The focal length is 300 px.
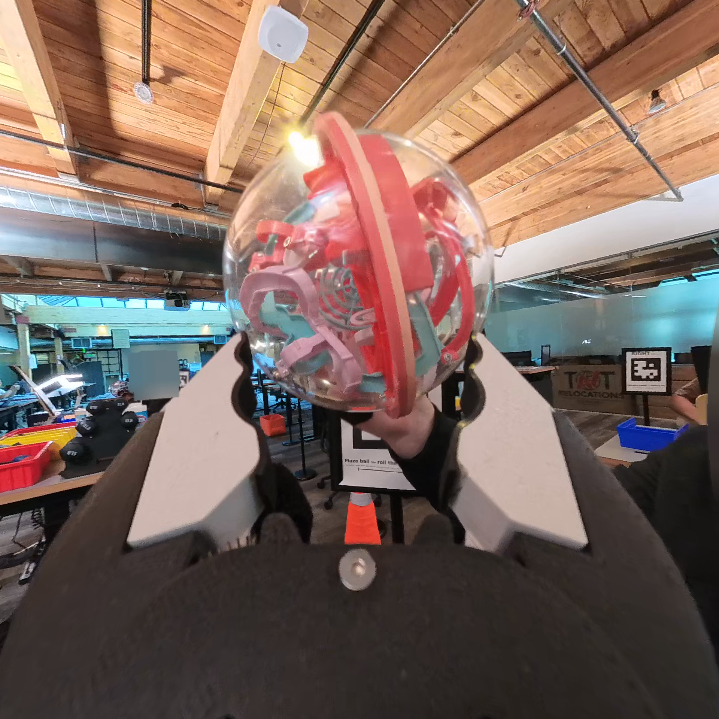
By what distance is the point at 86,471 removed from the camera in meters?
1.259

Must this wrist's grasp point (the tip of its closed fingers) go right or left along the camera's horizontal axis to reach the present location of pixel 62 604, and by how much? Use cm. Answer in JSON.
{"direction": "left", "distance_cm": 4.8}

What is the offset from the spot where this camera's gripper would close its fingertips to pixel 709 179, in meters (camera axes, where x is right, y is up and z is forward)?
(4.234, 2.166, 3.498)

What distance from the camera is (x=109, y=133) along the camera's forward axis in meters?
2.851

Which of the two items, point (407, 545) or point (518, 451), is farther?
point (518, 451)

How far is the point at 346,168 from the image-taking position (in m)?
0.103

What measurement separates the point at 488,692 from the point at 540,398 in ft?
0.233

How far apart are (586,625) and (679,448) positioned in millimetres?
424

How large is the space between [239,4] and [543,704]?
3.061m

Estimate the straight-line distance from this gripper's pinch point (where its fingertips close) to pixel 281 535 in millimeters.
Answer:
108

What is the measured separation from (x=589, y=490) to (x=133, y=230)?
4474 millimetres

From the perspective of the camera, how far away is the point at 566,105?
8.826 feet

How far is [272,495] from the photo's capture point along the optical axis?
7.8cm

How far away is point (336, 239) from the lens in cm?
10.9

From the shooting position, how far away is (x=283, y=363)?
12.8cm

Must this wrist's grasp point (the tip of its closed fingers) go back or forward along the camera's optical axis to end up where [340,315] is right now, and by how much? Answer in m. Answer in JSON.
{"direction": "back", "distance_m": 0.038}

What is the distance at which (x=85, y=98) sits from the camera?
2.475 meters

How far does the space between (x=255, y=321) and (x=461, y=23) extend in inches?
122.58

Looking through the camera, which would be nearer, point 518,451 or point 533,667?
point 533,667

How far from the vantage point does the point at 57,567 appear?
2.07 inches

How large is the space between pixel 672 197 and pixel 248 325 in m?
5.947

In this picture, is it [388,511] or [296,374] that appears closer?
[296,374]

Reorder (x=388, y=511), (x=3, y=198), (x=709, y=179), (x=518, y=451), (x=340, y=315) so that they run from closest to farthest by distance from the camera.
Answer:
(x=518, y=451) → (x=340, y=315) → (x=388, y=511) → (x=3, y=198) → (x=709, y=179)

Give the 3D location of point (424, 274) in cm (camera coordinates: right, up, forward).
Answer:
(2.3, 3.0, 10.5)

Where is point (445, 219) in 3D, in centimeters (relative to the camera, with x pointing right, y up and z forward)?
(3.4, 5.5, 11.8)

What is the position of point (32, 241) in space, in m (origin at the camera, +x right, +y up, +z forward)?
(-3.195, 1.154, 2.947)

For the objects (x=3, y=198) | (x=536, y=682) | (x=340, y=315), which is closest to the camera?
(x=536, y=682)
